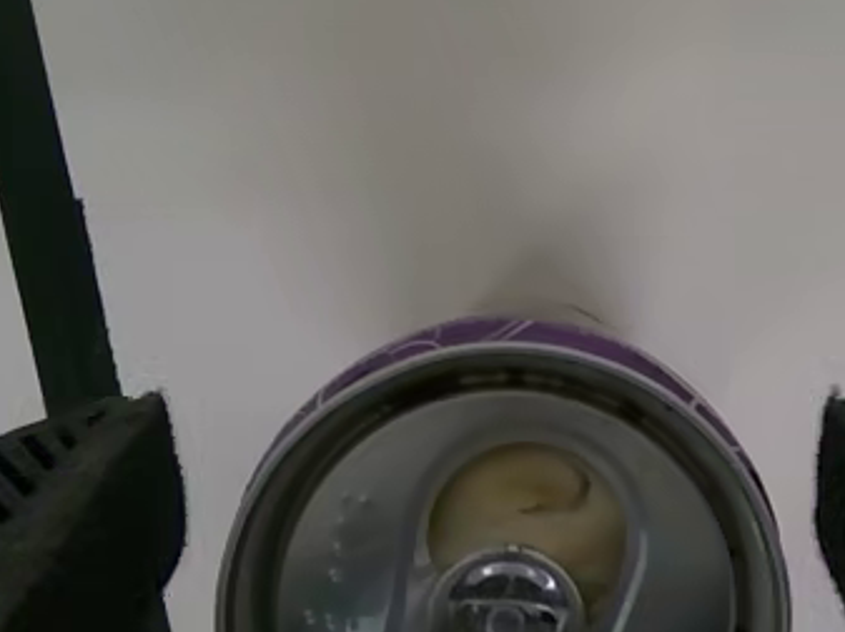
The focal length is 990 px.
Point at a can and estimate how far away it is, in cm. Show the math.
Position in the image: (505, 618)
Edges: (219, 609), (788, 609)
Size in the image = 788 - 219 = 569 px
Actual size ≈ 5.5 cm
Depth = focal length × actual size / size in the image = 990 × 5.5 / 569 = 9.6 cm
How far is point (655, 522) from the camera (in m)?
0.093
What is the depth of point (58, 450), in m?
0.099
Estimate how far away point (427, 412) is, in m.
0.091
